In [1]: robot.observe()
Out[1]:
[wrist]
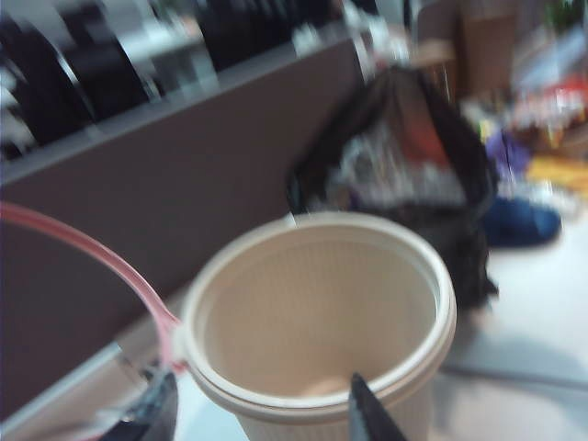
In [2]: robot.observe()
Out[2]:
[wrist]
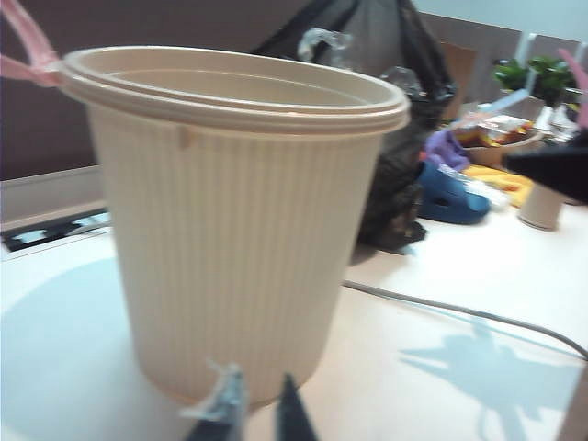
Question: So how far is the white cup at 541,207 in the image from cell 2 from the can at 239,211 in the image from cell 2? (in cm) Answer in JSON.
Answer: {"estimate_cm": 71.3}

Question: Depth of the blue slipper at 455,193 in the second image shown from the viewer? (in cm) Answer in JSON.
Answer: {"estimate_cm": 76.6}

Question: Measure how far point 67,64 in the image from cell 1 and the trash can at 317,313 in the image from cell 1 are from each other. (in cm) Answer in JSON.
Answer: {"estimate_cm": 313.4}

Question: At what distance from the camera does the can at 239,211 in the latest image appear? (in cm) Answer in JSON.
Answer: {"estimate_cm": 25.1}

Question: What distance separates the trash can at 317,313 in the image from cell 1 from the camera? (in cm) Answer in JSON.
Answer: {"estimate_cm": 53.4}

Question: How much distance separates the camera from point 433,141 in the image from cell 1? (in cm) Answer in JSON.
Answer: {"estimate_cm": 57.8}

